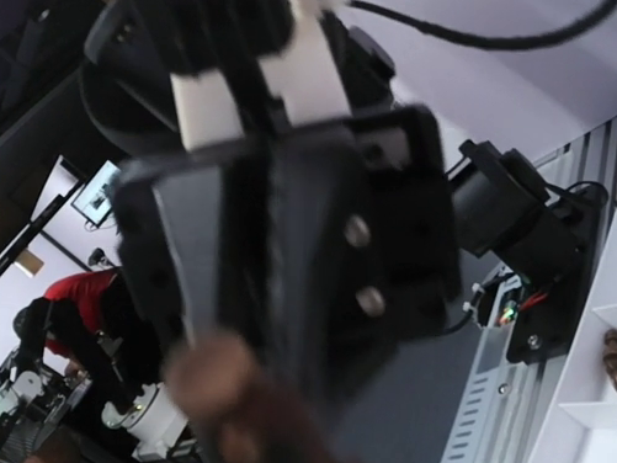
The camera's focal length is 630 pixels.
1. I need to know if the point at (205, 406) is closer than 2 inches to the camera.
No.
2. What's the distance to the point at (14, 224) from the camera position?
3523 millimetres.
